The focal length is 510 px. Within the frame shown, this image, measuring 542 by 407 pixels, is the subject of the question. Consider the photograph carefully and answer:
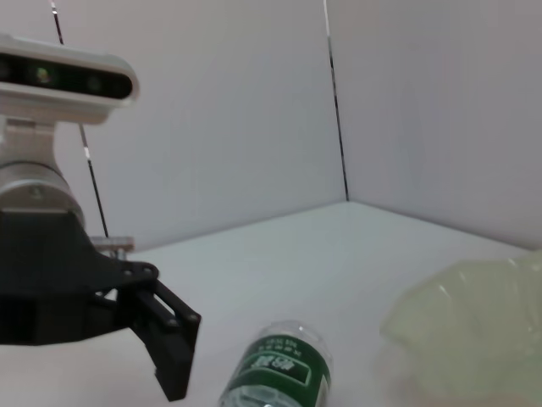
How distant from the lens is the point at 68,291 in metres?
0.219

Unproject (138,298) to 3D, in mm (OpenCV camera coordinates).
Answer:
(-65, 45, 244)

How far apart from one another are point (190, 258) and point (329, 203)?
0.292 metres

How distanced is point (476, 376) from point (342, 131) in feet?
1.899

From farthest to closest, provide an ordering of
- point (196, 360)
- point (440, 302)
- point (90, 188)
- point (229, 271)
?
point (90, 188)
point (229, 271)
point (196, 360)
point (440, 302)

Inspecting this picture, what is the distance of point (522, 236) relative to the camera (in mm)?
581

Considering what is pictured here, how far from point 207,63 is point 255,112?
0.104 metres

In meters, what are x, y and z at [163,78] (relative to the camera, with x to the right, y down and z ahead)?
(-0.166, -0.185, 0.753)

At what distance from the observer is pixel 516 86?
0.544 m

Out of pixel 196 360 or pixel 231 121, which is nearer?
pixel 196 360

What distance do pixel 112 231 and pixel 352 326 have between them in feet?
1.473

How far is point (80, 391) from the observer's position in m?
0.409

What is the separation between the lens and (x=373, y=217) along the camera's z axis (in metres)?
0.773

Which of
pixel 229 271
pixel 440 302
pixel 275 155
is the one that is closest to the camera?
pixel 440 302

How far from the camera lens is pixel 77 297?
220 mm

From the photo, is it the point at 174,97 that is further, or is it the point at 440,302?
the point at 174,97

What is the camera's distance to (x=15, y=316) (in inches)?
8.36

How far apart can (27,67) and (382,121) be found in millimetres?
567

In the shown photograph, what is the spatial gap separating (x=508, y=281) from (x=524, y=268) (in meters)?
0.018

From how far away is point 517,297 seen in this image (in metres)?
0.396

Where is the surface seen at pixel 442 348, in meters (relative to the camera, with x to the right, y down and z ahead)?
(0.116, 0.100, 0.362)

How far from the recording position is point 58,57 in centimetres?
28.8
